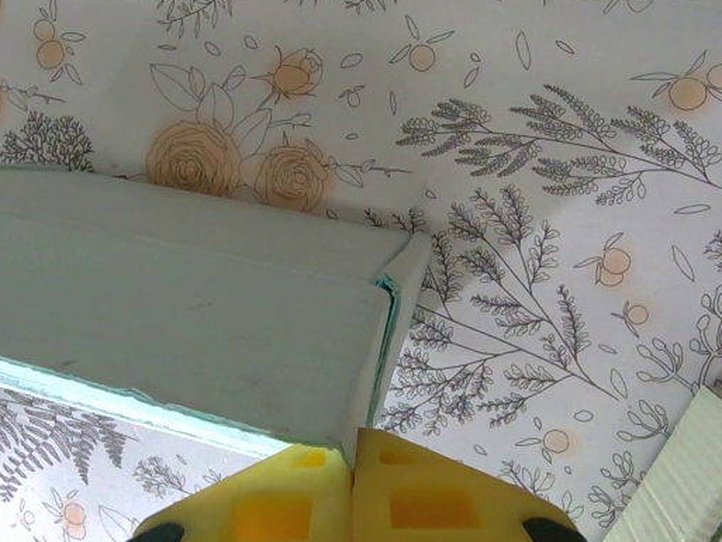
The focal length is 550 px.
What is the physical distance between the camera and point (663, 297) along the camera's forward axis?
0.637ft

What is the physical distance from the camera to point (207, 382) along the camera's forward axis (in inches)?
3.16

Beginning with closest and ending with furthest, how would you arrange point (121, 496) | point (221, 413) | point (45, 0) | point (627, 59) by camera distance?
point (221, 413), point (627, 59), point (45, 0), point (121, 496)

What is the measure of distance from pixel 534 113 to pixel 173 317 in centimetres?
14.9

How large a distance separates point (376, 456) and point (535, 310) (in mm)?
135

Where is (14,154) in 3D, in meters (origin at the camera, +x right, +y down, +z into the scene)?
(-0.148, -0.050, 0.227)

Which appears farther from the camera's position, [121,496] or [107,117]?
[121,496]

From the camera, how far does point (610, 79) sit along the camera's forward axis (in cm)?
18.7

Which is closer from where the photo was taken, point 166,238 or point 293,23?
point 166,238

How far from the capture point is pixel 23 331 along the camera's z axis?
0.088m

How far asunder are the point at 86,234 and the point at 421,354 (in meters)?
0.130

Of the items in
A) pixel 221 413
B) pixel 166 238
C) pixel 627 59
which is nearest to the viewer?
pixel 221 413

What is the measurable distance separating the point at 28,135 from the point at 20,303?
16.5 cm

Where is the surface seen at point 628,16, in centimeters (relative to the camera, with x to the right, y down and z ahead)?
(9.0, -8.6, 18.3)

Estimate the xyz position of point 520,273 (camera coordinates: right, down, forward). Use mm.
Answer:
(57, 1, 201)

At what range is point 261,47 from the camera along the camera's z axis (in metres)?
0.204

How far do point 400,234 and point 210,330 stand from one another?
0.378ft

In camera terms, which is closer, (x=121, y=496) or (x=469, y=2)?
(x=469, y=2)

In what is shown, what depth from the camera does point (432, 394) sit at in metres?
0.212

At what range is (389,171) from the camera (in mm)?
203

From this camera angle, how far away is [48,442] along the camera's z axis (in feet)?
0.800

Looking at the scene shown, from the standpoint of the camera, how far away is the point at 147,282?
0.336ft

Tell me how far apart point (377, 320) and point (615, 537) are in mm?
161
